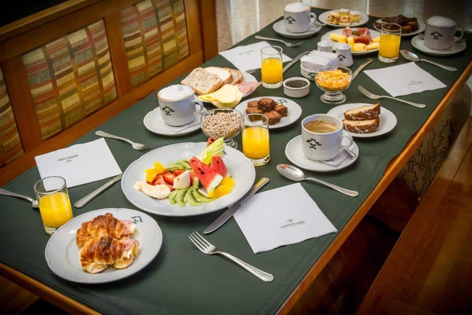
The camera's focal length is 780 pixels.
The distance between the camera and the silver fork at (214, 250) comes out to 1.45 m.
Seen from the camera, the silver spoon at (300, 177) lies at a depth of 1.62 m.
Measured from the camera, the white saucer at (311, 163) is 1.66 m away.
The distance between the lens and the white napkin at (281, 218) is 1.52 m.
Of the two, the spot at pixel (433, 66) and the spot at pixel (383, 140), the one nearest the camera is the spot at pixel (383, 140).
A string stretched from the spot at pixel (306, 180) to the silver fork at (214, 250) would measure 0.29 m.
